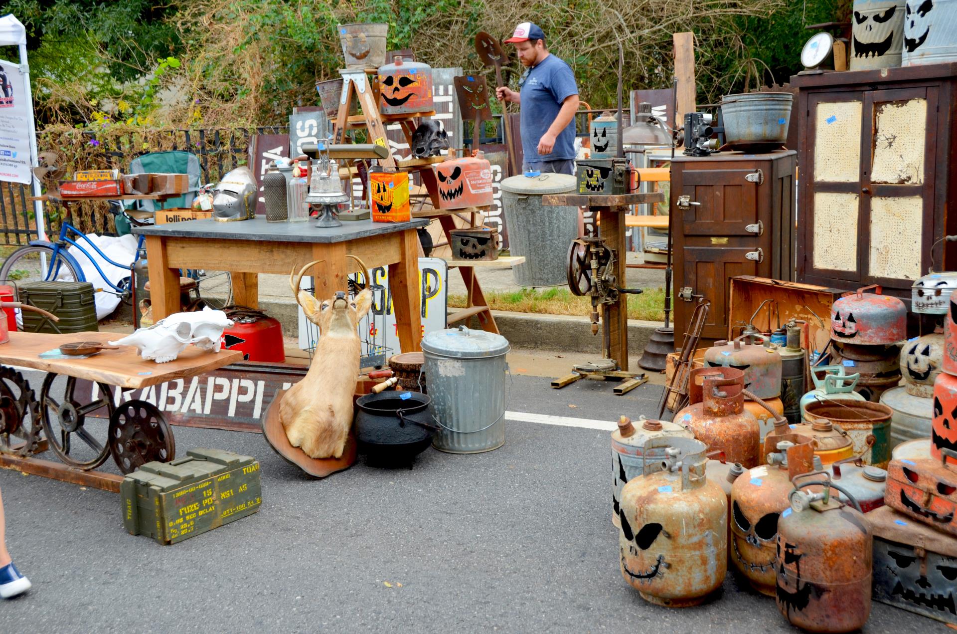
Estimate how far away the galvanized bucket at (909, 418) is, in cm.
412.5
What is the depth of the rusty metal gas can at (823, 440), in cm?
372.5
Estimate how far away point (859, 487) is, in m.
3.463
